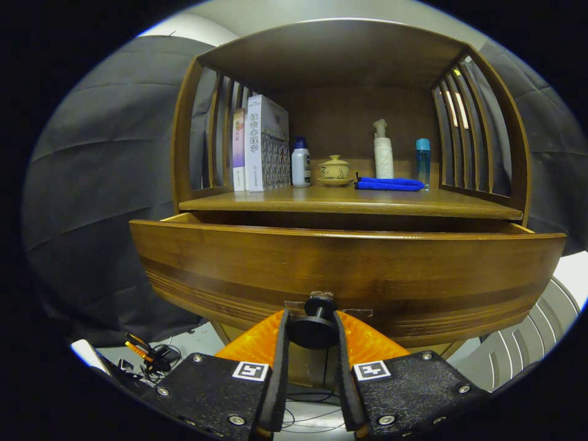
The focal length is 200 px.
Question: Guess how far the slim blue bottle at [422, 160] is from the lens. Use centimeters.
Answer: Roughly 37.3 cm.

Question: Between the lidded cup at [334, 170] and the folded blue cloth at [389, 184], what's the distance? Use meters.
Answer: Around 0.125 m.

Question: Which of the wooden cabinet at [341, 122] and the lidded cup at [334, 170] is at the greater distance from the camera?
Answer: the wooden cabinet

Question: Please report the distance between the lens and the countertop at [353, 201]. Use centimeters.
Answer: 23.1 cm, roughly.

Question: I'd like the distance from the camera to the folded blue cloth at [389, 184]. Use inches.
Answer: 13.9 in or so.

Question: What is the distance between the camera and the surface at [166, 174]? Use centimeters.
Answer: The surface at [166, 174] sits about 74.8 cm away.

